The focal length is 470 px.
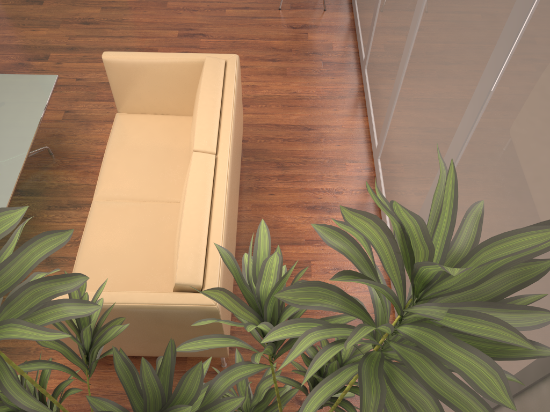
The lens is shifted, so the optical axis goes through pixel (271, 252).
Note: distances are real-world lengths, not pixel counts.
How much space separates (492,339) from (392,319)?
2.15 m

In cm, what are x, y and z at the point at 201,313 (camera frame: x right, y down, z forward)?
(-31, 27, 210)

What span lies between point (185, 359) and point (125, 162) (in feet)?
4.21

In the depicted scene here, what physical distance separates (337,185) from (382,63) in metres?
0.92

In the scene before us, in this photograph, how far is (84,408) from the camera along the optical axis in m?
2.60

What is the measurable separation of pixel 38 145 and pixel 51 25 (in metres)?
1.57

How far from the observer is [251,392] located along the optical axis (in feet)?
7.01

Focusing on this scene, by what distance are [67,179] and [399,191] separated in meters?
2.35

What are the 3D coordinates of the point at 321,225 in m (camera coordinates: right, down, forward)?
(0.12, -0.06, 1.10)

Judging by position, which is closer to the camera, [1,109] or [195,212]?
[195,212]

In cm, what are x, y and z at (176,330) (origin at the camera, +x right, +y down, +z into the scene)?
(-45, 38, 226)

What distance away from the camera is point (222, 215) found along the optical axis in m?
2.32

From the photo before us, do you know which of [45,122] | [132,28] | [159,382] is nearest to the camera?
[159,382]

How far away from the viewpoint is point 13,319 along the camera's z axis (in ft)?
3.71

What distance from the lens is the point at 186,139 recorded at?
3.13 metres

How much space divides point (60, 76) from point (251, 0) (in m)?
2.01

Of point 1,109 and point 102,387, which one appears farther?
point 1,109

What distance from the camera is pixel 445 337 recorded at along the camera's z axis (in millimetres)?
965

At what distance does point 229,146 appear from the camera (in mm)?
2568

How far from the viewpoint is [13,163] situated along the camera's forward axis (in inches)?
110

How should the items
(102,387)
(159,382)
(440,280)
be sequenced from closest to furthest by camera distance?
(440,280) → (159,382) → (102,387)

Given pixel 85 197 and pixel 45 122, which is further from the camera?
pixel 45 122

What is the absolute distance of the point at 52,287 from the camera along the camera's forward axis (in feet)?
4.19
